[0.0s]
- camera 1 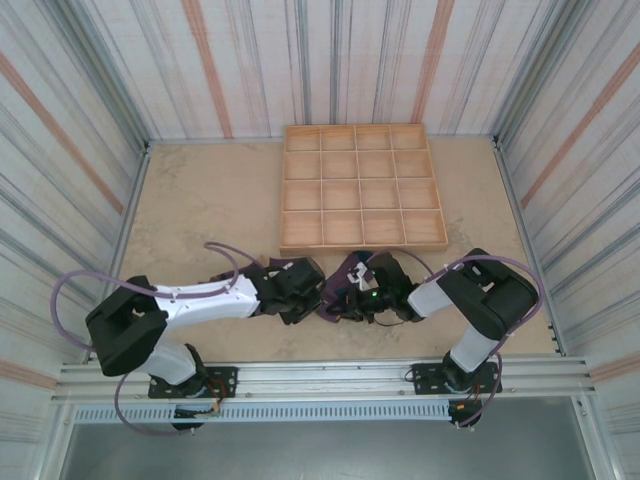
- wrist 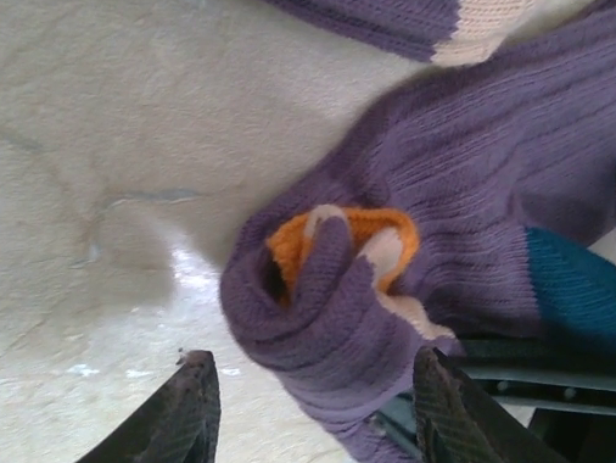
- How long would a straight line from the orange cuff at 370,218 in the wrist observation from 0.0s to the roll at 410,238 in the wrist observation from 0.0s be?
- Approx. 0.011 m
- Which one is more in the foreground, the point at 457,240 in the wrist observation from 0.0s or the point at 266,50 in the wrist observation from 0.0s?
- The point at 266,50 in the wrist observation from 0.0s
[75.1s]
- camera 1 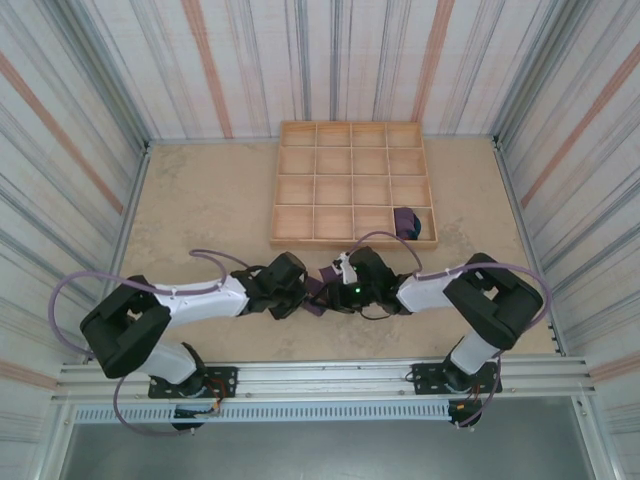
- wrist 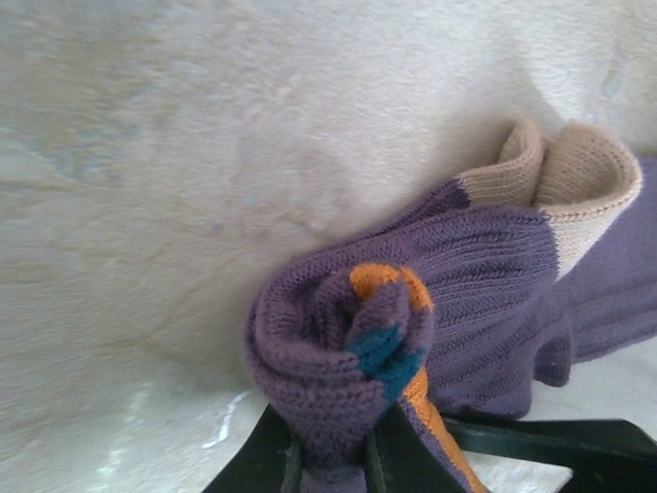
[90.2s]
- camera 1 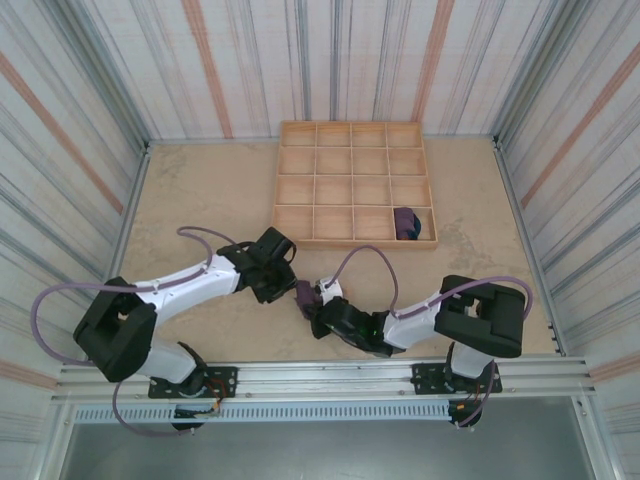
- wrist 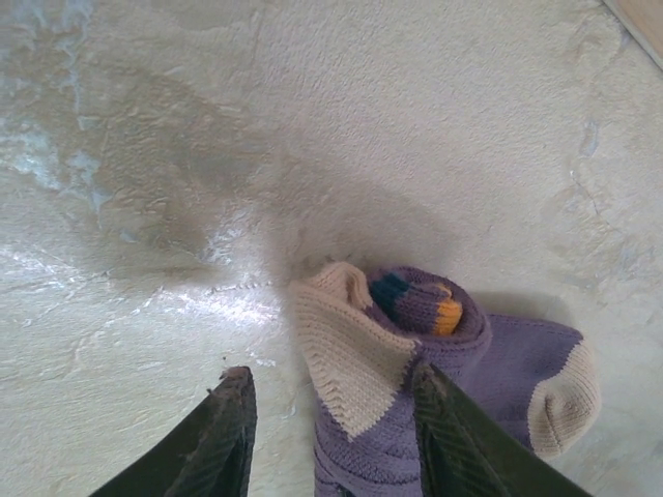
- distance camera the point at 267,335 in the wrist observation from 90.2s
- Approx. 0.133 m
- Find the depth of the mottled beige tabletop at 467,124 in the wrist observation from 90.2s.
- Approx. 0.130 m
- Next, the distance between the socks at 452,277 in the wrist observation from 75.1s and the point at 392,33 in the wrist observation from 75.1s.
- Approx. 0.059 m
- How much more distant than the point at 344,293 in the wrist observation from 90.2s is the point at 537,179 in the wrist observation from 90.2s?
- Approx. 0.036 m
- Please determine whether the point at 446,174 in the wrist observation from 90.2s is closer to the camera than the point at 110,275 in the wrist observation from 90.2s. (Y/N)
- N
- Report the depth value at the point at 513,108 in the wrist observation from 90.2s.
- Approx. 0.134 m
